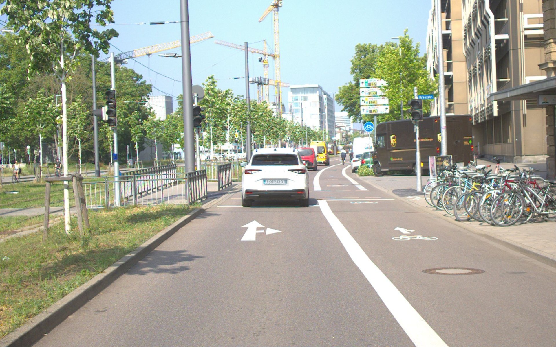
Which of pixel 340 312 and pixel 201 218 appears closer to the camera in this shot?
pixel 340 312

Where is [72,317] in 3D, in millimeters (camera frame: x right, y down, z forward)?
(-1844, 1332, 8983)

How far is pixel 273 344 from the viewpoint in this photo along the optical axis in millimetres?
7825

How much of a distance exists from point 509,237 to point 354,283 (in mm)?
5529

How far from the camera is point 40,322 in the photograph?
317 inches

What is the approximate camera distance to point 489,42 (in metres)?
78.1

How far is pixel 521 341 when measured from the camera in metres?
8.08

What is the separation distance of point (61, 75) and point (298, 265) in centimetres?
620

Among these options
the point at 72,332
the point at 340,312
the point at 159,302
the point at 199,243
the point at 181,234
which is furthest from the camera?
the point at 181,234

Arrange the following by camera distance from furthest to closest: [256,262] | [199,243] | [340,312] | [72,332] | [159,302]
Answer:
[199,243]
[256,262]
[159,302]
[340,312]
[72,332]

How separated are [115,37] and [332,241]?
17.6 feet

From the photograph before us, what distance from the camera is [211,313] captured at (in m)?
9.33

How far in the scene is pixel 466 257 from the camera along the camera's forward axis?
14.0 meters

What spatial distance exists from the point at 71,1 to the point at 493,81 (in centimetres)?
6253

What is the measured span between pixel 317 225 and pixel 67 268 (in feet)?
27.7

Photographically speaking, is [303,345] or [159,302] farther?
[159,302]

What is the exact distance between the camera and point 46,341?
785cm

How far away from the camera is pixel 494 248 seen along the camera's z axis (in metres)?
15.4

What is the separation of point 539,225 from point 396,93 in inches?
1614

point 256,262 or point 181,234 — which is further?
point 181,234

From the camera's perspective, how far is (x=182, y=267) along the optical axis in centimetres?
1297

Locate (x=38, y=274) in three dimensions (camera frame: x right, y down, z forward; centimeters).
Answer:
(-295, 129, 1231)

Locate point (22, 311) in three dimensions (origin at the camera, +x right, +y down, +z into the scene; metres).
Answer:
(-2.31, 1.28, 9.05)
